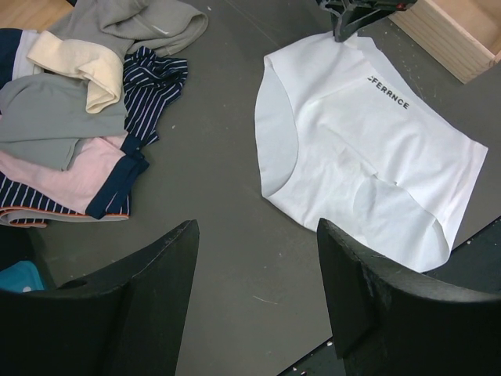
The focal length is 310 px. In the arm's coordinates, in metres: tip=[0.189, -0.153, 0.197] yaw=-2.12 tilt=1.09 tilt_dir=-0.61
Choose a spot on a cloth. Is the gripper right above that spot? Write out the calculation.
Cloth: pixel (355, 153)
Where the gripper would land: (240, 243)
Offset right in the image ≈ 0.135 m
Offset up in the image ≈ 0.105 m
Image right, in the arm's axes = (cos(yaw), sin(yaw)) = (cos(-2.12), sin(-2.12)) = (-0.522, -0.853)
Image up, in the arm's axes = (-sin(yaw), cos(yaw)) = (0.853, -0.522)
Move = offset right × image right + offset up × image up = 0.135 × (-0.522, -0.853) + 0.105 × (0.853, -0.522) = (0.019, -0.170) m
New position = tip + move = (0.189, -0.153) + (0.019, -0.170) = (0.208, -0.323) m
Distance to move = √(0.019² + (-0.170)²) = 0.171 m
Lined up (within 0.02 m)? 0.171 ≥ 0.02, so no
